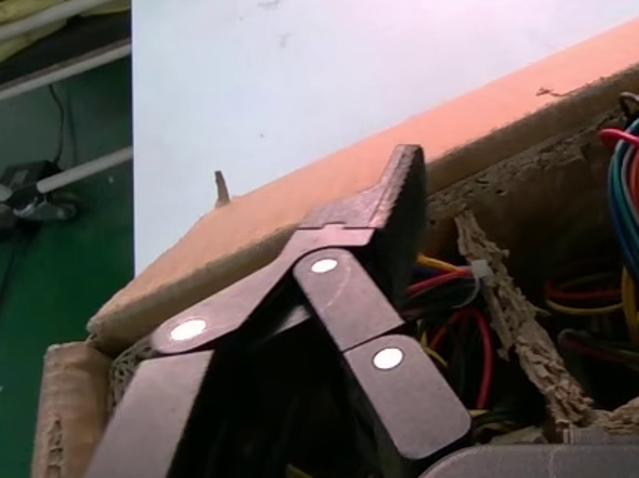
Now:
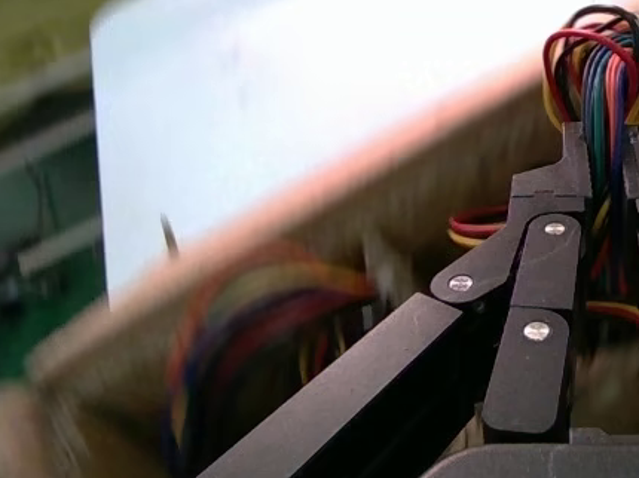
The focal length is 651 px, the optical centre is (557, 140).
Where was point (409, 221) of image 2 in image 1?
[504, 204]
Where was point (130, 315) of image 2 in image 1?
[198, 275]
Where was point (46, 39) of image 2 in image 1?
out of view
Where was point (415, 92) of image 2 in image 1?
[460, 58]
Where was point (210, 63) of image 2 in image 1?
[251, 5]
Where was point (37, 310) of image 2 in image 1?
[50, 233]
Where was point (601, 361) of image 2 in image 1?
out of view
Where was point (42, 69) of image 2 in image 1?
out of view
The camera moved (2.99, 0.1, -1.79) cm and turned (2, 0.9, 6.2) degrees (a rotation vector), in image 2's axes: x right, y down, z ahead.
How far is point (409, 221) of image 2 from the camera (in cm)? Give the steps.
Same point in image 1: (504, 204)
Lens distortion: small
Without the rotation = (504, 204) rotated by (-2, -0.9, -6.2) degrees = (502, 233)
Shift in x = 502 - 409 = 93 px
Pixels from centre = 502 - 557 = -55 px
Depth = (focal length * move right - pixels from centre * move ahead) / shift = (651 * 2.99 - (-55) * (-1.79)) / 93 = (1946.49 - 98.45) / 93 = 1848.04 / 93 = 19.9 cm
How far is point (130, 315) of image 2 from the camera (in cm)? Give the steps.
Same point in image 1: (198, 275)
Lens distortion: small
Without the rotation = (198, 275) rotated by (-2, -0.9, -6.2) degrees = (200, 340)
Shift in x = 200 - 130 = 70 px
Pixels from centre = 200 - 557 = -357 px
Depth = (focal length * move right - pixels from centre * move ahead) / shift = (651 * 2.99 - (-357) * (-1.79)) / 70 = (1946.49 - 639.03) / 70 = 1307.46 / 70 = 18.7 cm
